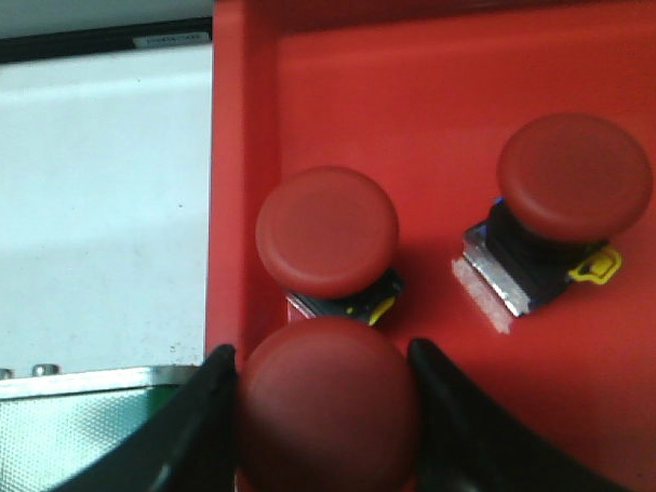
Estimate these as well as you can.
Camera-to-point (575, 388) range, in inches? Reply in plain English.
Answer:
Maybe 7.6 inches.
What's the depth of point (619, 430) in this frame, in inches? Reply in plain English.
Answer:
Roughly 7.4 inches from the viewpoint.
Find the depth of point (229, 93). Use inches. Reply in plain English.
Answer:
That's 8.6 inches.
